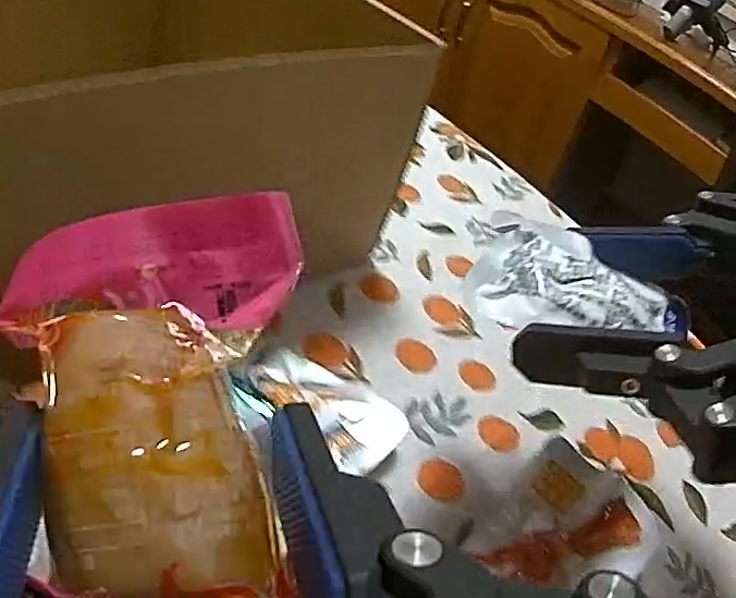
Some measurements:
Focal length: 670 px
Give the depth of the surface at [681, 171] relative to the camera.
Somewhere near 145.5 centimetres.
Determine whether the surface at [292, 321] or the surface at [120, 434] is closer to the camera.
The surface at [120, 434] is closer to the camera.
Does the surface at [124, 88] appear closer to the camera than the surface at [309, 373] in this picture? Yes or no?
yes
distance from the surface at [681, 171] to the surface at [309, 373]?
Just about 145.1 centimetres.
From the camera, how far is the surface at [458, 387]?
The depth is 30.7 centimetres.
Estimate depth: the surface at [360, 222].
The camera is 32.1 centimetres from the surface at [360, 222].
